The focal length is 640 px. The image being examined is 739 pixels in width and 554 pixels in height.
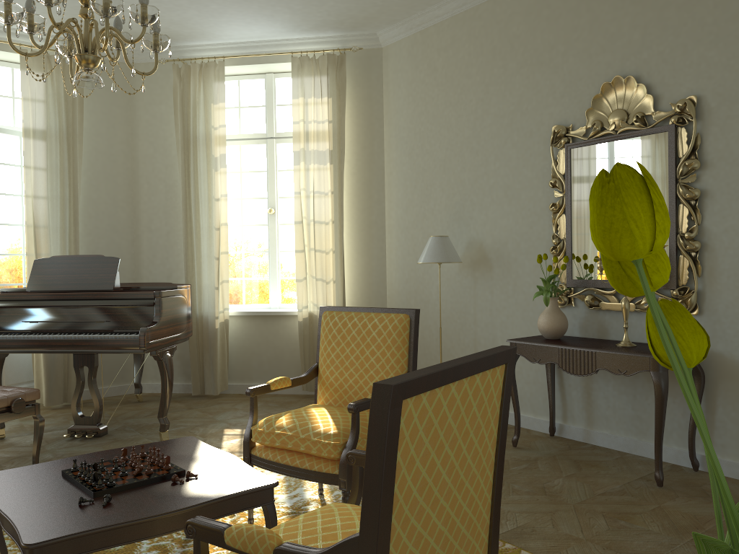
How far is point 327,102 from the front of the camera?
6.32m

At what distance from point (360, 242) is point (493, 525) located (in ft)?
15.7

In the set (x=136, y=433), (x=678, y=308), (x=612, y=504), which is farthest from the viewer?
(x=136, y=433)

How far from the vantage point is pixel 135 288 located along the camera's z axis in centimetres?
503

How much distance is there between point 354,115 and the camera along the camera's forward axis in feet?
21.2

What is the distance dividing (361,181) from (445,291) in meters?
1.51

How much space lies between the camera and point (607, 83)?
4.41 meters

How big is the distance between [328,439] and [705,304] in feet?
8.42

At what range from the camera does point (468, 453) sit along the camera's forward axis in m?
1.64

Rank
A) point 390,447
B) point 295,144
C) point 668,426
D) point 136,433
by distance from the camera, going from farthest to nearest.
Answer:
1. point 295,144
2. point 136,433
3. point 668,426
4. point 390,447

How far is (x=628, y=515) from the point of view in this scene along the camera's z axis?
10.9 feet

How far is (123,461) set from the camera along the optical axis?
266cm

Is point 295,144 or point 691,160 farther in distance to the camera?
point 295,144

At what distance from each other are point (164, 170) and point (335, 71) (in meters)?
2.08

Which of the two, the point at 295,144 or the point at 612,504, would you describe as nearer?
the point at 612,504

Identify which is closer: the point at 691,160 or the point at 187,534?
the point at 187,534

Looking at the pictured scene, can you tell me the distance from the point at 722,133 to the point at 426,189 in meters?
2.64

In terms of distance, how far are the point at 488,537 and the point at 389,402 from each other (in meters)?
0.80

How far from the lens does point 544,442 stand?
4.68 m

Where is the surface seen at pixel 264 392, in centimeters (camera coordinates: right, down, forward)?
(-55, 60, 335)

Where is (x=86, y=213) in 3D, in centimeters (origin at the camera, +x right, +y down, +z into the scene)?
(-287, -64, 651)

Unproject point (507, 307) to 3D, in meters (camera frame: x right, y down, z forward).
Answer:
(1.13, 0.25, 5.22)

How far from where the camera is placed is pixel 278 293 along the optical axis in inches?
272
